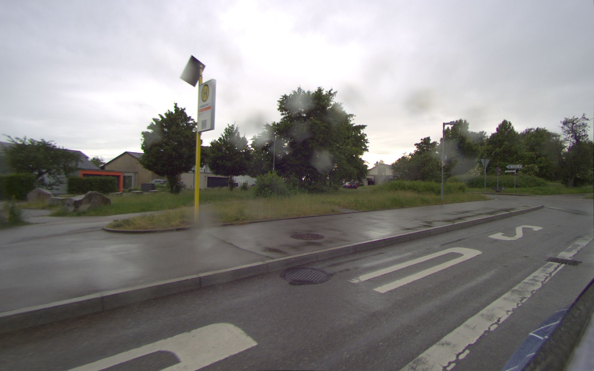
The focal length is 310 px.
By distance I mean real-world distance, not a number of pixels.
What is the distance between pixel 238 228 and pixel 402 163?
2000 centimetres

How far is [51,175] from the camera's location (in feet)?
99.7

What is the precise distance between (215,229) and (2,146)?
29.8 meters

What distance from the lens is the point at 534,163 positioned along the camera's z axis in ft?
131

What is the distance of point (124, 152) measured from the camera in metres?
60.2

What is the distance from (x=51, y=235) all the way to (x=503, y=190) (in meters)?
37.8

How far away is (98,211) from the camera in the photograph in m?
11.8

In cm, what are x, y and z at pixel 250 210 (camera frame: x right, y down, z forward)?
(-143, 93, 1034)

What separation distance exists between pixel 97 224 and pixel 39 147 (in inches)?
1081

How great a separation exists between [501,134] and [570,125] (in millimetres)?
7684

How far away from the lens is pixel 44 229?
751 centimetres

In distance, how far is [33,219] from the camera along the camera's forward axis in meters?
10.1

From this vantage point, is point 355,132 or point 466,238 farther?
point 355,132

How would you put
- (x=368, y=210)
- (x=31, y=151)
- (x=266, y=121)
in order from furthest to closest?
1. (x=31, y=151)
2. (x=266, y=121)
3. (x=368, y=210)

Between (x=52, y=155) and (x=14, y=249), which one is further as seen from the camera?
(x=52, y=155)

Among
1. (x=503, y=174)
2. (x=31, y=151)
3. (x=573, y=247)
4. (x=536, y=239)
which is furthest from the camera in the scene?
(x=503, y=174)

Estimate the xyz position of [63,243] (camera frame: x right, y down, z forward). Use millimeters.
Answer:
(-4256, 1105, 5692)

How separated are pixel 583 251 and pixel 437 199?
395 inches

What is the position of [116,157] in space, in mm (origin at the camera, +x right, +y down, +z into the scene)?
(-35129, -4679, 61153)

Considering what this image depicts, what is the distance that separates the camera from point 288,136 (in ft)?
73.8

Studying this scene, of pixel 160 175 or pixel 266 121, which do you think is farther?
pixel 160 175

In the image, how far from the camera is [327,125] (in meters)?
21.7

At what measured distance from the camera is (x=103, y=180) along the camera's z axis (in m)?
29.6
